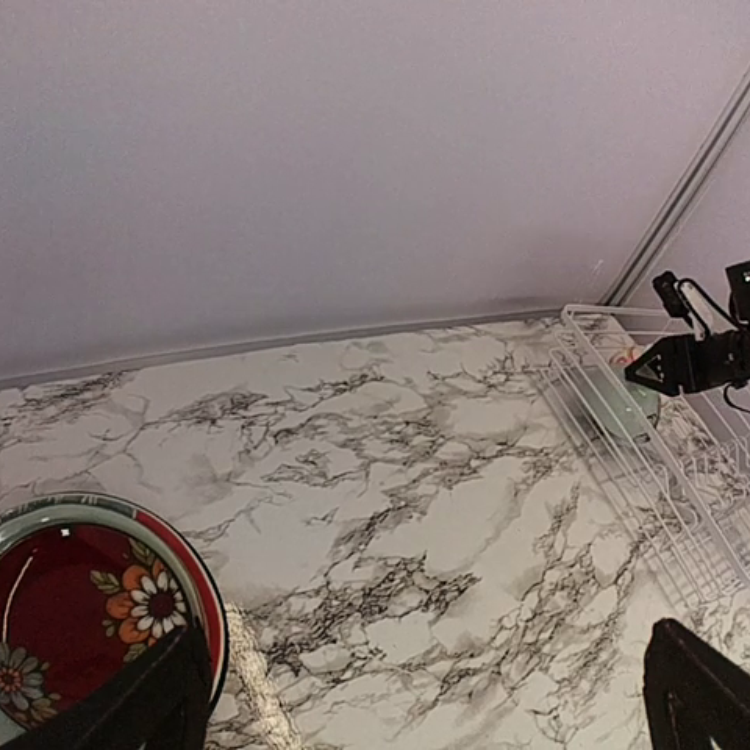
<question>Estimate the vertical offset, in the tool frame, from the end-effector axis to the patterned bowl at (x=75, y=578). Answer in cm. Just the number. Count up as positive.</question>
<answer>-15.9</answer>
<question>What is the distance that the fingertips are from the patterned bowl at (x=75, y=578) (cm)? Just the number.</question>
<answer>32.6</answer>
